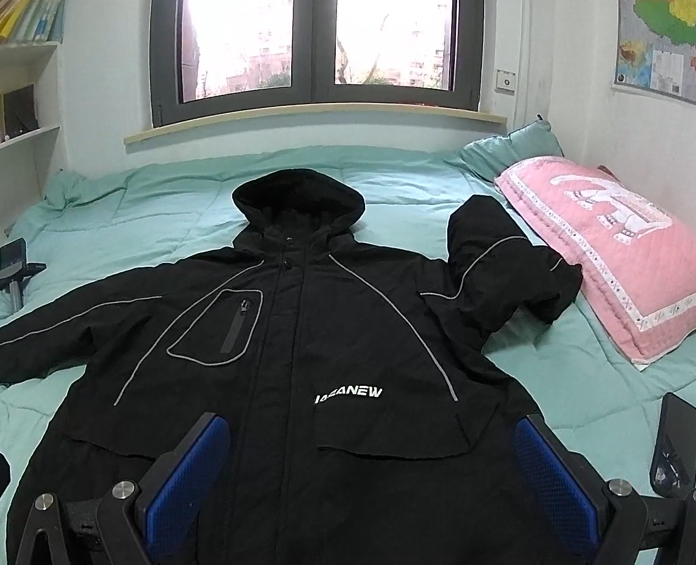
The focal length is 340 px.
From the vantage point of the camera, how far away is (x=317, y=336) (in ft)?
1.255

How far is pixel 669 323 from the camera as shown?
0.345 meters

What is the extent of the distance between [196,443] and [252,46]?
4.160ft

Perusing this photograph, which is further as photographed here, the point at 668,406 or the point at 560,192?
the point at 560,192

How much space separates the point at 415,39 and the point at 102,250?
1.175 metres

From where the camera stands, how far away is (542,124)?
0.853 m

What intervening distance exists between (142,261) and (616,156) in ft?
4.115

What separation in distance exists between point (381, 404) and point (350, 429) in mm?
40

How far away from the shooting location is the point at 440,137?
1088 mm

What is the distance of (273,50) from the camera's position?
97.4 cm

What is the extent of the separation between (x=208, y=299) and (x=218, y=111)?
0.911 metres

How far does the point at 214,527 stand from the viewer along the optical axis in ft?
0.610

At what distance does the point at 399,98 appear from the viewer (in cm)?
109.7

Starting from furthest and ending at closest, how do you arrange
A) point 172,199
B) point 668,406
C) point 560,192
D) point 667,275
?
point 172,199
point 560,192
point 667,275
point 668,406

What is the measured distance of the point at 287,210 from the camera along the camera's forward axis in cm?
72.0

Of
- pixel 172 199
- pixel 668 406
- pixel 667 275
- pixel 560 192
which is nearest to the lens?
pixel 668 406

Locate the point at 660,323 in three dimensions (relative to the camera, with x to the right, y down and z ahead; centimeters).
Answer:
(46.4, 4.5, 35.1)

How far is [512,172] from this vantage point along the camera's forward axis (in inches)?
33.85

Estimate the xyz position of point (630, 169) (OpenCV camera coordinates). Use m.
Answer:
(0.795, -0.363, 0.702)

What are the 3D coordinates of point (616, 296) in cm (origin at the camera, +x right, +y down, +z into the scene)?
(41.9, 0.9, 42.0)

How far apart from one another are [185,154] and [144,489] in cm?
119.3

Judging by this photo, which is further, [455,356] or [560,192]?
[560,192]

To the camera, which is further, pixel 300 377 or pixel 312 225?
pixel 312 225
